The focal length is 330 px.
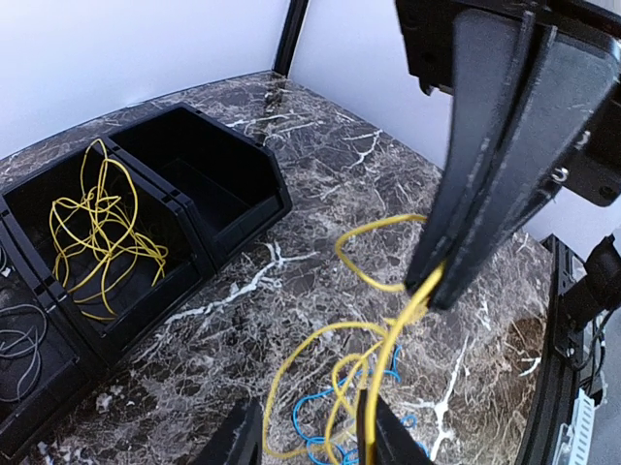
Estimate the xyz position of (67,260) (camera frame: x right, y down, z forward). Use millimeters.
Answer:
(-223, 25, 262)

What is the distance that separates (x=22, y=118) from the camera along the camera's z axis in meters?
0.345

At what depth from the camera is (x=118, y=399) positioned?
0.676 feet

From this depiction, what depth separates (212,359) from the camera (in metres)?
0.252

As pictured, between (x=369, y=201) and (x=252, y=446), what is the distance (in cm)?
39.0

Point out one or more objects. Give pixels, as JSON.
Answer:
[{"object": "yellow cable", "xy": [382, 351]}, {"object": "tray", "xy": [238, 219]}]

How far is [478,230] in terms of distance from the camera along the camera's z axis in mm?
68

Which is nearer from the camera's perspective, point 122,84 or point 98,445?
point 98,445

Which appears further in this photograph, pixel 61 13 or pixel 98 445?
pixel 61 13

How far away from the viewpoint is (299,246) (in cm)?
35.9

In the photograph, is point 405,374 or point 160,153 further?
point 160,153

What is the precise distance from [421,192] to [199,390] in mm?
422

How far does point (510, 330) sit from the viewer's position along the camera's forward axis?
350 mm

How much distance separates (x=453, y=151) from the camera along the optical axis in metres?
0.072

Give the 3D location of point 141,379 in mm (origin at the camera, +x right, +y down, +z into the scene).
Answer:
(-126, 114, 223)

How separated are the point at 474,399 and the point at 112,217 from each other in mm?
410

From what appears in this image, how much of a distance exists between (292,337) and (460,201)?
0.787 ft

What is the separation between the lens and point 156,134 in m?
0.344
